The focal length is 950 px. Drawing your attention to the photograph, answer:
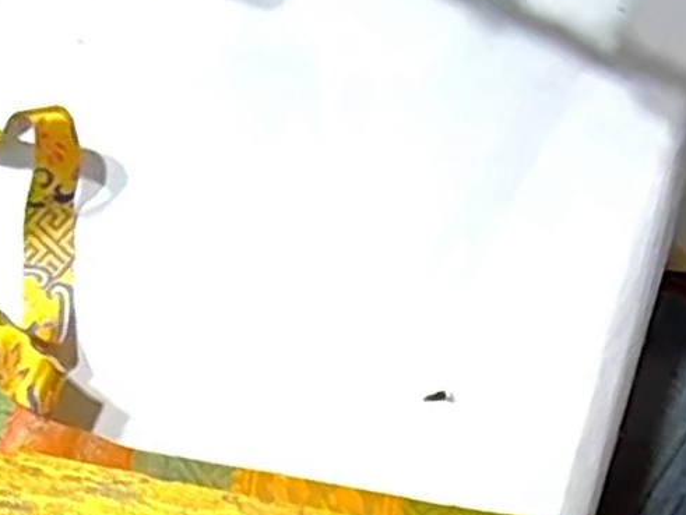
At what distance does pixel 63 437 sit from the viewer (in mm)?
279

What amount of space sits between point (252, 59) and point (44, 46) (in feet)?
0.255

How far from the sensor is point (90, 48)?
13.68 inches

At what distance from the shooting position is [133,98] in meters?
0.340

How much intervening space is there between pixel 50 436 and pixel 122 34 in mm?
152

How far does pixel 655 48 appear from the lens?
1.111 ft

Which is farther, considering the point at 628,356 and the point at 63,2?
the point at 63,2

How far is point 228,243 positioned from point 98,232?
0.145ft

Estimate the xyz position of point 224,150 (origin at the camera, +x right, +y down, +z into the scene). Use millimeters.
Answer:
(-42, -38, 335)

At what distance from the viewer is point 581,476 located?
0.993 feet

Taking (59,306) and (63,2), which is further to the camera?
(63,2)

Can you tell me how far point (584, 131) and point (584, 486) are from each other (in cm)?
12.4

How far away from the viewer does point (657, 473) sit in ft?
1.411

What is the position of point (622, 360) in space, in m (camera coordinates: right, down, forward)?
(0.092, 0.034, 0.312)

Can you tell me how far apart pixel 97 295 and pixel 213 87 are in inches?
3.36

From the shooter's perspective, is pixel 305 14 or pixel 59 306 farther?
pixel 305 14

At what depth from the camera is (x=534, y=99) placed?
0.340 m

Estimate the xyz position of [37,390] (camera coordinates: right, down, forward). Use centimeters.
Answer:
(-8.9, 3.9, 27.8)

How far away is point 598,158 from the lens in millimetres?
335

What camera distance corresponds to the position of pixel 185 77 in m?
0.343

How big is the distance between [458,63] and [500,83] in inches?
0.66
